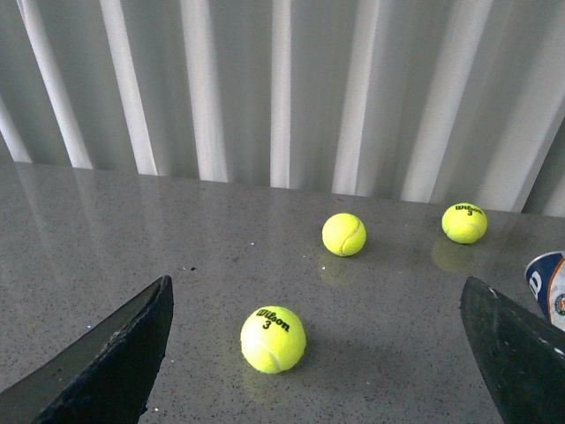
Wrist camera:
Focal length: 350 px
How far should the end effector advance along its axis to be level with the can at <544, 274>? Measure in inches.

9.4 inches

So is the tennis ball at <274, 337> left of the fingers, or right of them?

left

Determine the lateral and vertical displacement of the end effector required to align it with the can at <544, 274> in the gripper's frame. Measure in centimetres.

right: 29.4 centimetres; down: 18.9 centimetres

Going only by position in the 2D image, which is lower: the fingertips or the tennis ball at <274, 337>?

the tennis ball at <274, 337>

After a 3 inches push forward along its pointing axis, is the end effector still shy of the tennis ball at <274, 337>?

yes

